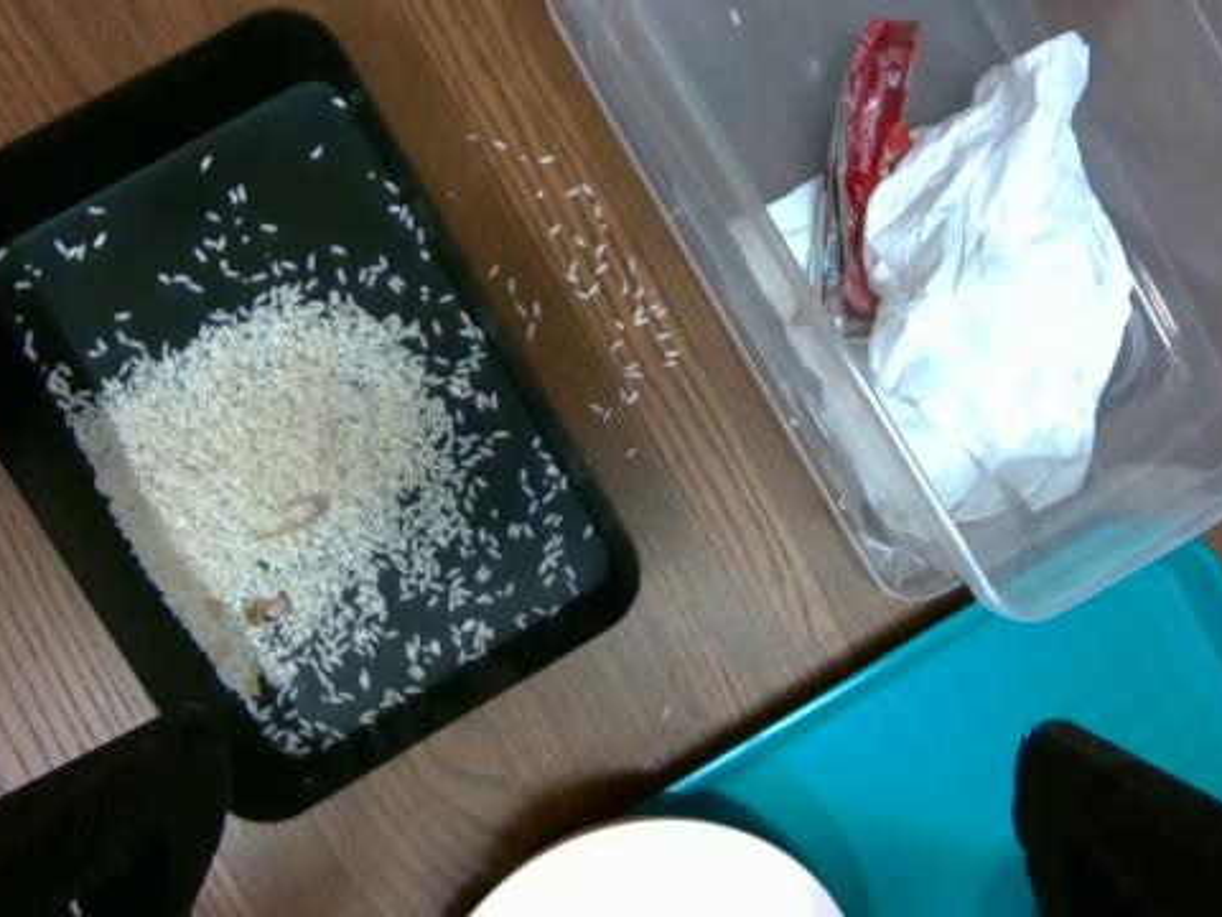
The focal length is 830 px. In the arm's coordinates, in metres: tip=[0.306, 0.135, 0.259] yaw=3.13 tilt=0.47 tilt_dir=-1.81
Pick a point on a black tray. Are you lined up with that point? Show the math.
Black tray: pixel (258, 92)
Where the gripper would land: (557, 542)
Error right in the picture ≈ -0.126 m
Error up in the picture ≈ 0.187 m
Picture right, in the arm's axes = (cos(yaw), sin(yaw)) = (cos(3.13), sin(3.13)) = (-1.000, 0.012)
Picture up, in the arm's axes = (-sin(yaw), cos(yaw)) = (-0.012, -1.000)
Move = error right * picture right + error up * picture up = -0.126 * (-1.000, 0.012) + 0.187 * (-0.012, -1.000) = (0.124, -0.189) m
Target = tip + move = (0.306, 0.135) + (0.124, -0.189) = (0.430, -0.054) m
Distance to move = sqrt(0.124^2 + (-0.189)^2) = 0.226 m
Lined up (within 0.02 m)? 0.226 >= 0.02, so no
